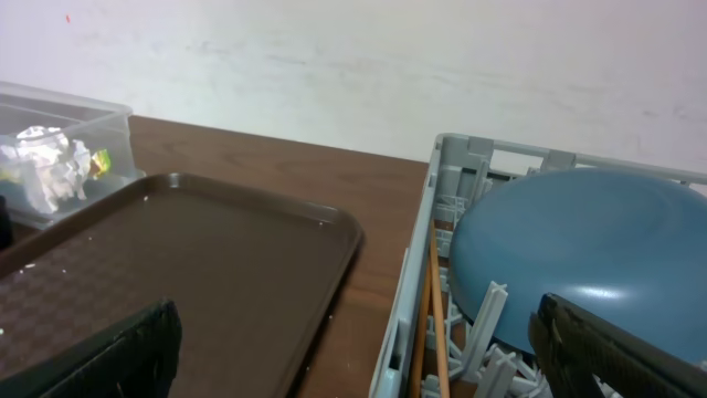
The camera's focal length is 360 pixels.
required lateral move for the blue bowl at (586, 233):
Right
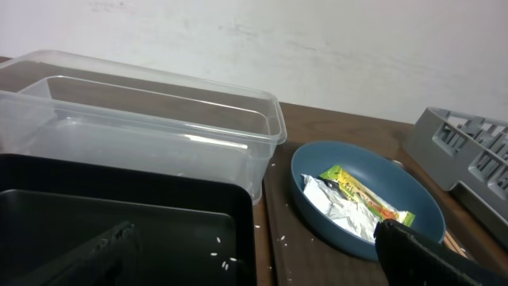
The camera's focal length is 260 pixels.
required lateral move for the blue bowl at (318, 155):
Right
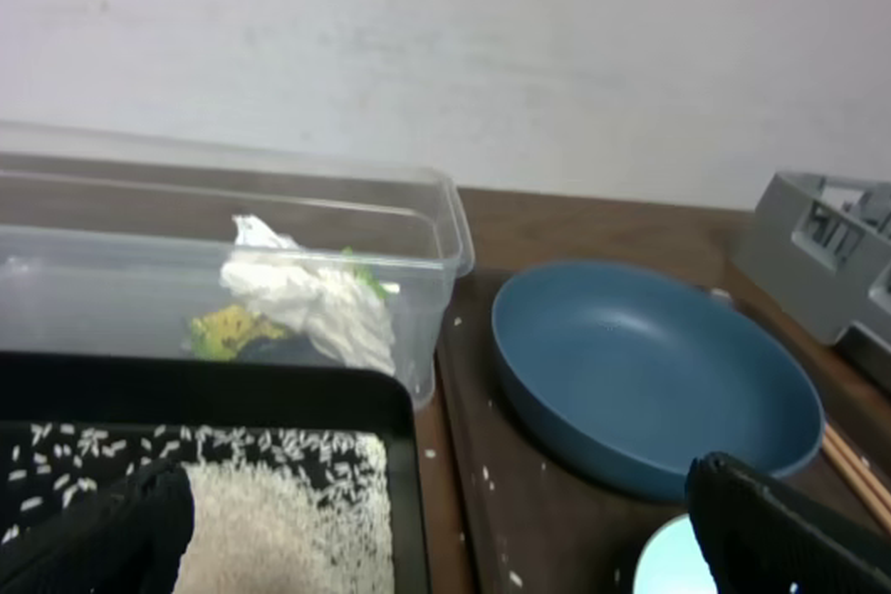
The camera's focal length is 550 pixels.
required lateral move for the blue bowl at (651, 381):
Right
